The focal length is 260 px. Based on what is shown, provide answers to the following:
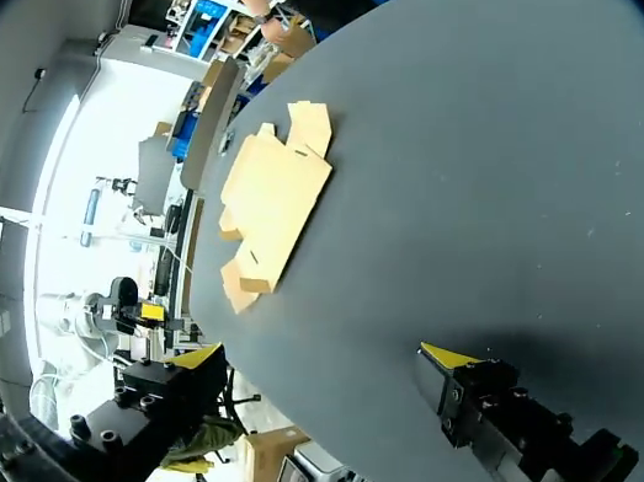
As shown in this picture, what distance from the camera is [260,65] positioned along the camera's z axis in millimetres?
2395

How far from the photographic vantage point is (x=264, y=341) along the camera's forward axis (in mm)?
368

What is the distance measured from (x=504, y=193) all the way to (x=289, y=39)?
7.865ft

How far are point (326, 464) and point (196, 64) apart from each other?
4.274 metres

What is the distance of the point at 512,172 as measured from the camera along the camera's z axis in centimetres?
15.5

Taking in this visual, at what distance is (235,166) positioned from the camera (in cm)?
60.8

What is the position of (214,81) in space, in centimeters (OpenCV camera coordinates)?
(-89.4, -136.3, 175.9)

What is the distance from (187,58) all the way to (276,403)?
13.190ft

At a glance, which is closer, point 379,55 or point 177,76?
point 379,55

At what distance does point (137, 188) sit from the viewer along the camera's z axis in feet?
8.258

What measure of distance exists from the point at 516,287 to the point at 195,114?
2.571 m

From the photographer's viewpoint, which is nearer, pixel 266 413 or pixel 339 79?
pixel 339 79

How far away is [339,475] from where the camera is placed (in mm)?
746

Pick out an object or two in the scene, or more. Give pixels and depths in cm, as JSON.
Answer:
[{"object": "box", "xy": [265, 204], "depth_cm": 45.3}]

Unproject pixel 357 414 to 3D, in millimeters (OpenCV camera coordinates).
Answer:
(36, 172, 214)

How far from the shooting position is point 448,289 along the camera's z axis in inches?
7.18

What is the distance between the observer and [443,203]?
7.89 inches

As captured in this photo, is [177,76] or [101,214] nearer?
[101,214]
